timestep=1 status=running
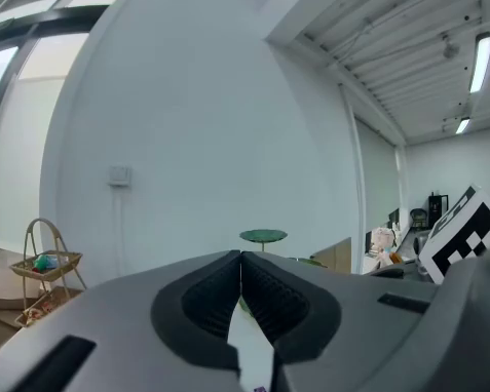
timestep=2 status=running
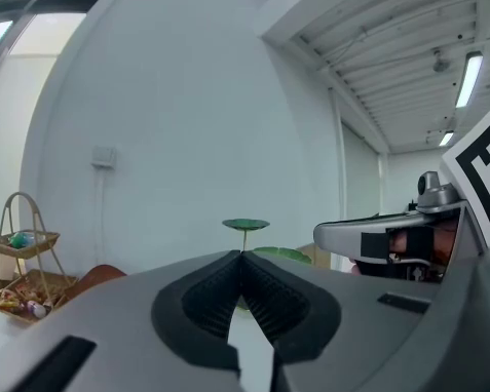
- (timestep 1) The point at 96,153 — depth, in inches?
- Looks like 18.5 inches.
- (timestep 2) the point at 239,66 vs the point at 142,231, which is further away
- Probably the point at 239,66.
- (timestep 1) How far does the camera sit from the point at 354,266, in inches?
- The depth is 57.2 inches.
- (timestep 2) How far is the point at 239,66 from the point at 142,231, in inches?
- Roughly 42.4 inches in a straight line.
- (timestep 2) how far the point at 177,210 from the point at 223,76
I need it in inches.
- Around 30.8 inches.
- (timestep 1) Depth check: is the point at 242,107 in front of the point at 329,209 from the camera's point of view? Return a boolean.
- true
